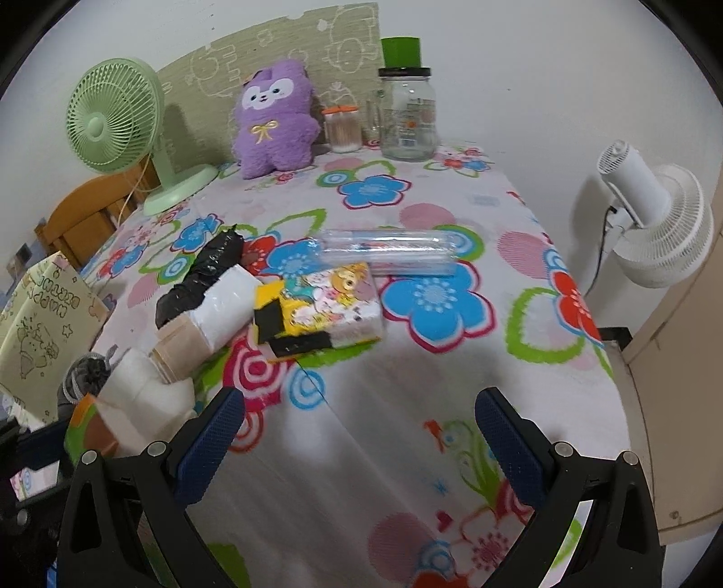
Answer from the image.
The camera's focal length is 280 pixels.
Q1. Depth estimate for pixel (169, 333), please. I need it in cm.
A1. 14.1 cm

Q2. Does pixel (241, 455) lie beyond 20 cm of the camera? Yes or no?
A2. no

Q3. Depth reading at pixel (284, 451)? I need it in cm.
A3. 12.7 cm

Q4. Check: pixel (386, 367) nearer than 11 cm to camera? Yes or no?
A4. no

